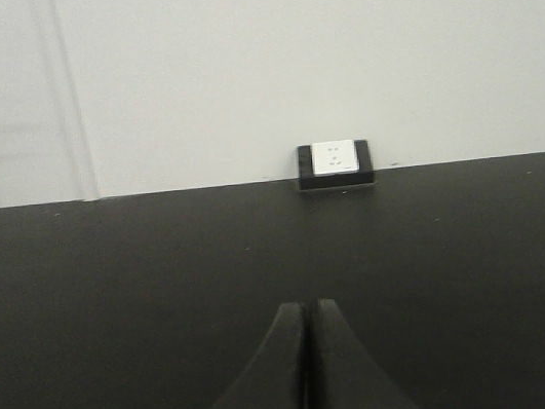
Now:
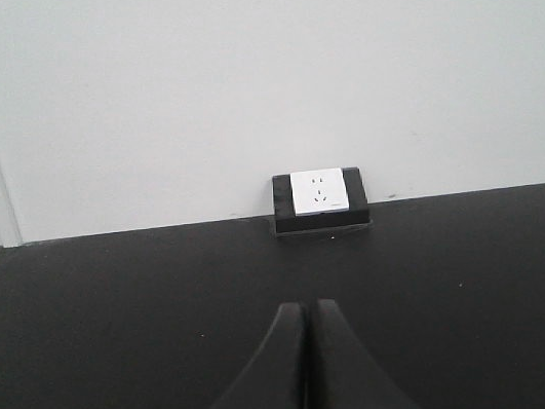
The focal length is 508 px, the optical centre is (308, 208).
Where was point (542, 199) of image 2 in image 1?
[515, 166]
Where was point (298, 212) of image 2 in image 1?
[317, 173]
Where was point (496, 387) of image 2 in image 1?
[452, 273]
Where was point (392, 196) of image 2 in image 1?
[395, 164]
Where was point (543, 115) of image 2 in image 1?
[518, 98]
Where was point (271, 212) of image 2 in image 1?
[296, 175]
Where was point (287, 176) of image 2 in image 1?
[309, 146]
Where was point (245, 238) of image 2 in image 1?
[275, 194]
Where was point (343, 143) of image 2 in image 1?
[354, 120]
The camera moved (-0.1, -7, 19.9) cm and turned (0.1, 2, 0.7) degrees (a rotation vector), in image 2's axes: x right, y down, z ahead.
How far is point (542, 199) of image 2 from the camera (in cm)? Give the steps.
Match in image 1: (515, 166)
Lens distortion: small
Corrected for the turn = (515, 166) rotated by (-0.1, -2, -0.7) degrees = (494, 165)
Parallax in x = 494 - 542 = -48 px
Pixels from centre = 494 - 308 = 186 px
Depth = (focal length * move right - pixels from centre * move ahead) / parallax = (508 * (-0.1) - 186 * 19.9) / (-48) = (-50.8 - 3701.4) / (-48) = -3752.2 / (-48) = 78.2 cm
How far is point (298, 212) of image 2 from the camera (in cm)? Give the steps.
Match in image 1: (317, 173)
Lens distortion: small
Corrected for the turn = (317, 173) rotated by (-0.1, -2, -0.7) degrees = (299, 174)
Parallax in y = 174 - 212 = -38 px
Pixels from centre = 174 - 208 = -34 px
Depth = (focal length * move down - pixels from centre * move ahead) / parallax = (508 * (-7) - (-34) * 19.9) / (-38) = (-3556 - (-676.6)) / (-38) = -2879.4 / (-38) = 75.8 cm
